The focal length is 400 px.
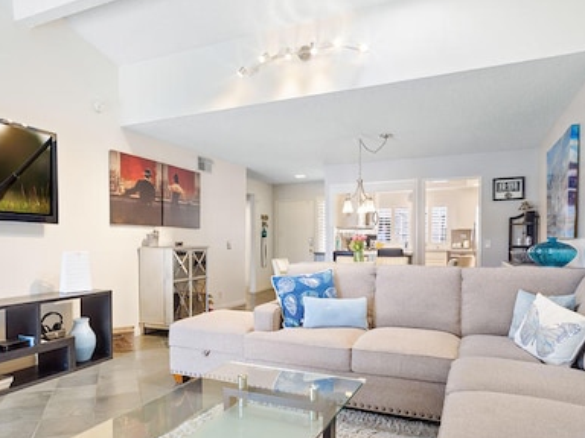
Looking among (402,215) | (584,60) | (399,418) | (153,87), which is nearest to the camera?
(399,418)

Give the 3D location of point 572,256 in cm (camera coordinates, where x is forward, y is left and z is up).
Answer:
(278, -191, -27)

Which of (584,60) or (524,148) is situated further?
(524,148)

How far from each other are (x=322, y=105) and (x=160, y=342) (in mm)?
2896

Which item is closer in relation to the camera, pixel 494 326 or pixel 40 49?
pixel 494 326

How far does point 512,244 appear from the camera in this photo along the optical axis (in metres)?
5.58

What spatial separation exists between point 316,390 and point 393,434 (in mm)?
630

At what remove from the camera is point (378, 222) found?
7.19m

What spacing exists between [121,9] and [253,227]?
4.84 m

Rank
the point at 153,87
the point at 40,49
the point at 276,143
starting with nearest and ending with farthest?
the point at 40,49
the point at 153,87
the point at 276,143

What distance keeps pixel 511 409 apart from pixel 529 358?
2.75ft

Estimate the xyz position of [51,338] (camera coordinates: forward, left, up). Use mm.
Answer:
(3120, 1984, -984)

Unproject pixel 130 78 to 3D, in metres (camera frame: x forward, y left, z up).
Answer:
(4.26, 1.73, 1.48)

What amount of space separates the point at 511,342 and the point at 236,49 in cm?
324

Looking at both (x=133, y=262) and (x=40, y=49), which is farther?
(x=133, y=262)

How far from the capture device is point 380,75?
322 cm

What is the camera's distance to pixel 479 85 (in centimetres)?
331

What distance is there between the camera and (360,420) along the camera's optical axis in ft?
7.37

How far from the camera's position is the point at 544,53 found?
2.81 m

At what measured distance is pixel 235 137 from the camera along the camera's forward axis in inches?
190

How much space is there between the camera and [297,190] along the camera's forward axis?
28.6 feet

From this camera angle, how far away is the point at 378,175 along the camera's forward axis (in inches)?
251

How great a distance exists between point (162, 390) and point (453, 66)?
10.3 ft
